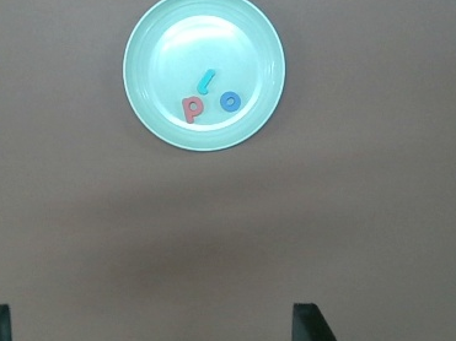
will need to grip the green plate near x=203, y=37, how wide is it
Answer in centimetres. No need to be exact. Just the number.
20

